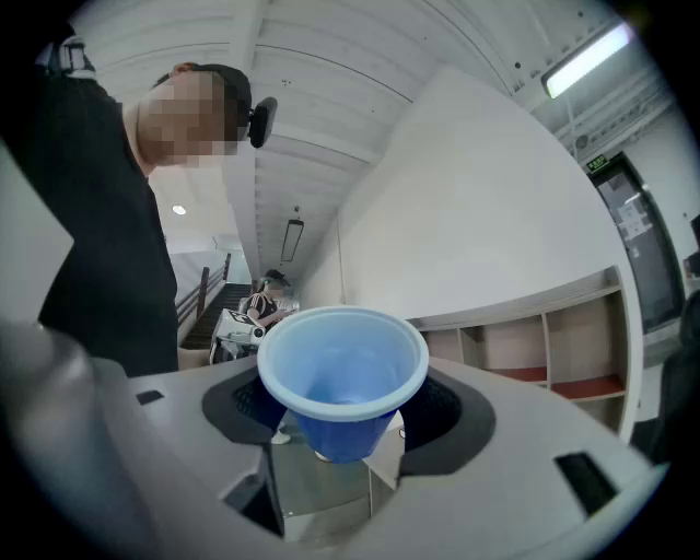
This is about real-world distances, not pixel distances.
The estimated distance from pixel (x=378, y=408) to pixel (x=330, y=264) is 2.3 metres.
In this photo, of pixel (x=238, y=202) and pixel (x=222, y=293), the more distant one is pixel (x=222, y=293).
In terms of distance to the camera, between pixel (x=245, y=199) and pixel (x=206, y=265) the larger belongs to pixel (x=206, y=265).
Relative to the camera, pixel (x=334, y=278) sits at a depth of 2.2 metres.
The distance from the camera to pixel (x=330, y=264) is 2.3 metres.
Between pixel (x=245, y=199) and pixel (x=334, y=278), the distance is 1.5 metres.
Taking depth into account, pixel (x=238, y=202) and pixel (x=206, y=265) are 3.4 metres apart.
